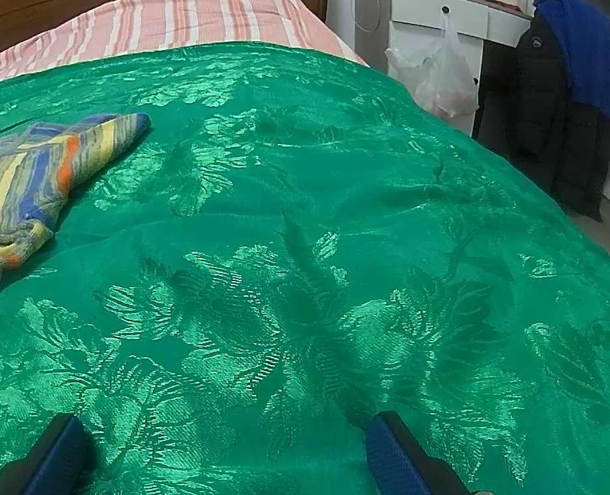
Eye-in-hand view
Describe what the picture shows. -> A bed with a shiny, leaf-patterned cover has a colourful striped knitted cloth lying on its left side, with white furniture and dark clothing in the background.
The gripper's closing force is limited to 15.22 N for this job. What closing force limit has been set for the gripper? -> The closing force limit is 15.22 N.
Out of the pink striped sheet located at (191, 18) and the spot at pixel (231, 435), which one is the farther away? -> The pink striped sheet located at (191, 18)
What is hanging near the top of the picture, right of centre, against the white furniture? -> It is a thin, see-through plastic bag.
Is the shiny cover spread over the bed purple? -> No, it's green.
